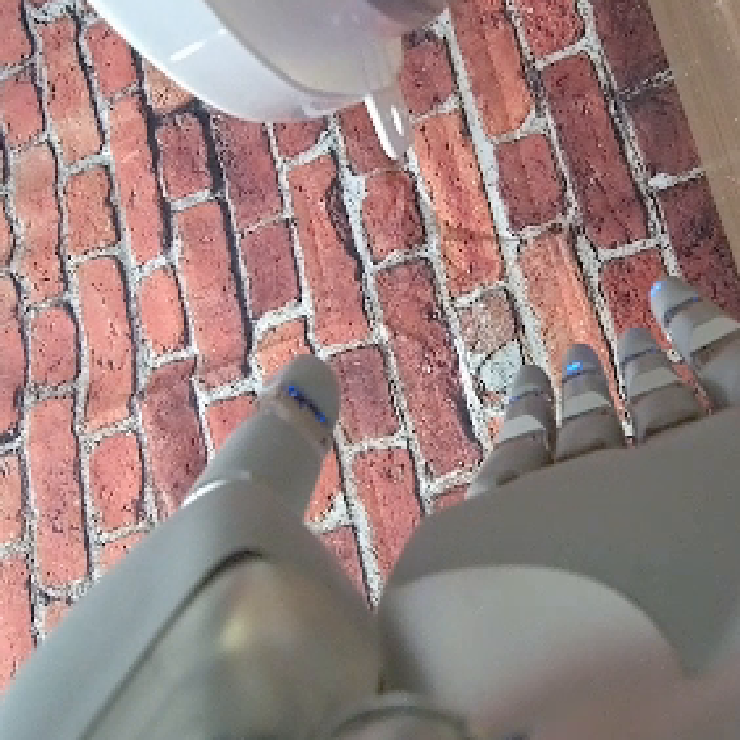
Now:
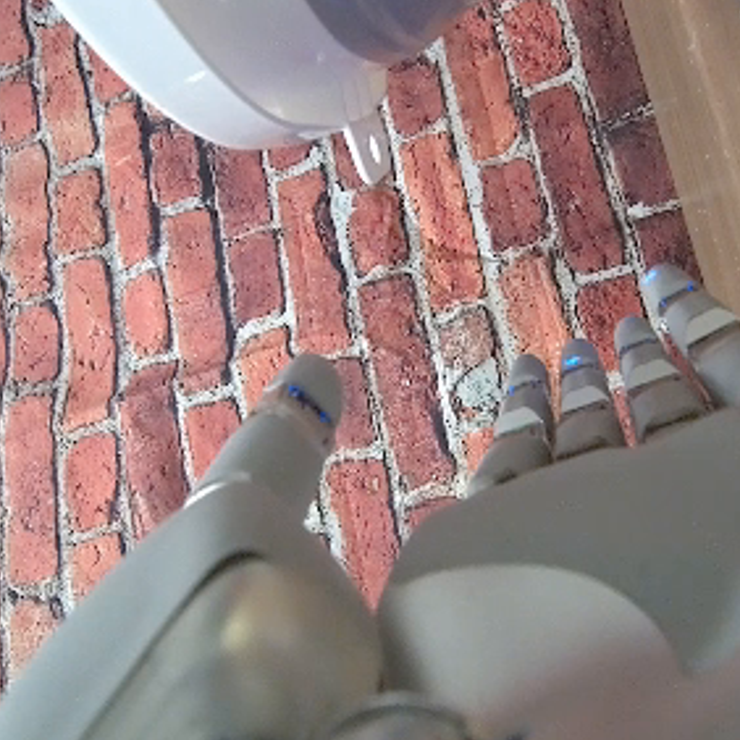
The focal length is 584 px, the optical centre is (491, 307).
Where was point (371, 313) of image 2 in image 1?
[389, 300]
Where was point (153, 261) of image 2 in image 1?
[166, 257]
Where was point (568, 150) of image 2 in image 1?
[585, 122]
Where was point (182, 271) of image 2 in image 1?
[195, 266]
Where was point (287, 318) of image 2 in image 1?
[304, 309]
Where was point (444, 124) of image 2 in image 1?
[455, 102]
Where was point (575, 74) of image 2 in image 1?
[590, 42]
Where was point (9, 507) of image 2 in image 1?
[36, 510]
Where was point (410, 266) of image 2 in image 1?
[427, 250]
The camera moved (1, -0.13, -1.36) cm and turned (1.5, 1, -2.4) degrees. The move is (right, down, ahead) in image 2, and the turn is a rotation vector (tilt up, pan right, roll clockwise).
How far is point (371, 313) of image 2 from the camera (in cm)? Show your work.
In image 1: (389, 300)
Lens distortion: small
Corrected for the turn = (389, 300) rotated by (-1.5, -1, 2.4) degrees = (379, 311)
Shift in x = 379 - 371 = 8 px, too small to triangulate
Estimated depth ≈ 57.7 cm
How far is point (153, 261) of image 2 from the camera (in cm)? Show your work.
In image 1: (166, 257)
Lens distortion: small
Corrected for the turn = (166, 257) rotated by (-1.5, -1, 2.4) degrees = (155, 258)
Shift in y = 258 - 261 = -3 px, too small to triangulate
Estimated depth ≈ 63.6 cm
